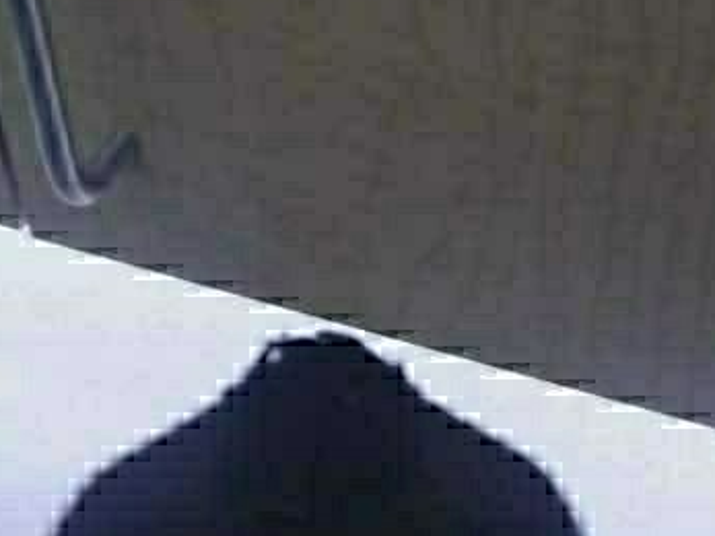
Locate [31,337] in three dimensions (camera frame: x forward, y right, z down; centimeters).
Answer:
(69.1, -17.0, 3.6)

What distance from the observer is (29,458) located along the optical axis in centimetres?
64.1

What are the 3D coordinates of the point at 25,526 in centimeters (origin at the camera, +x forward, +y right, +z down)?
(61.6, -15.5, 12.1)

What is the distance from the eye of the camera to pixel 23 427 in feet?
2.142

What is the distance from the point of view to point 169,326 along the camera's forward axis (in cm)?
69.5

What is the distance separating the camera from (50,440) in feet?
2.126

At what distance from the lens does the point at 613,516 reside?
0.620m

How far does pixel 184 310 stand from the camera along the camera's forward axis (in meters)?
0.703

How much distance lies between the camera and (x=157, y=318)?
2.293 feet

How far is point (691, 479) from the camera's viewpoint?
633mm

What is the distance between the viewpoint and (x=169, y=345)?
2.256ft
